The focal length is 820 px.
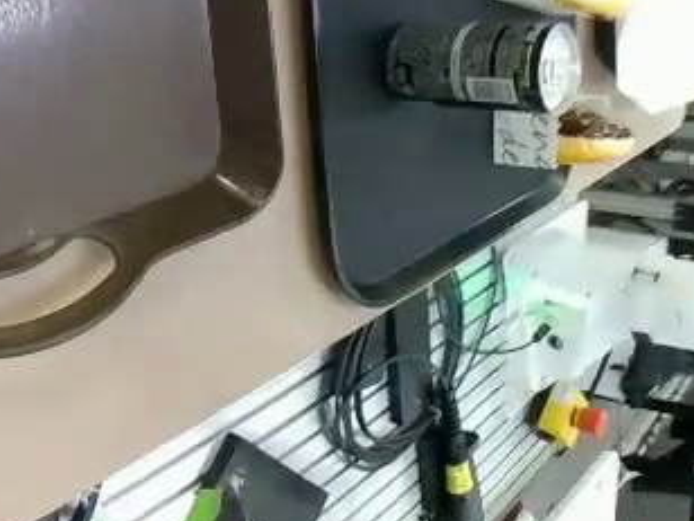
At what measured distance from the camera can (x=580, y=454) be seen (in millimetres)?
1272

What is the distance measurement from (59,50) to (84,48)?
1.3 centimetres

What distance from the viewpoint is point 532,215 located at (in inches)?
26.41

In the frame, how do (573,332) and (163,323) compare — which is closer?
(163,323)

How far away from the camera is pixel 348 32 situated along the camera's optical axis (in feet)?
1.531

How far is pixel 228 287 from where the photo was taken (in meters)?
0.435

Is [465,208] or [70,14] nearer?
[70,14]

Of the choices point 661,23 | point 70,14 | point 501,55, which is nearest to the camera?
point 70,14

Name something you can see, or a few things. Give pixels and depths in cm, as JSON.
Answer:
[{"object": "bench", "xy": [255, 298], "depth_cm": 45.2}, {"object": "can", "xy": [478, 62], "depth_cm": 45.2}]

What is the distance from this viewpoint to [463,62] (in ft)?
1.496

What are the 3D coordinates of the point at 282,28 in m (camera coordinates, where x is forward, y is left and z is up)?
(0.428, 0.036, 0.124)

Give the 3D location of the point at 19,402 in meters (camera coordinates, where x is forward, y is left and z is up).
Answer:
(0.346, 0.149, -0.064)

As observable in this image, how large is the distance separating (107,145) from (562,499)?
1.015 meters

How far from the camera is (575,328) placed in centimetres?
104.9

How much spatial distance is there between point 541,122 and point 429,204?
109 millimetres

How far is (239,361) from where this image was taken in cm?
45.1

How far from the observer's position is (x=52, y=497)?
1.203ft

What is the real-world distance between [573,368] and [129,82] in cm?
86.7
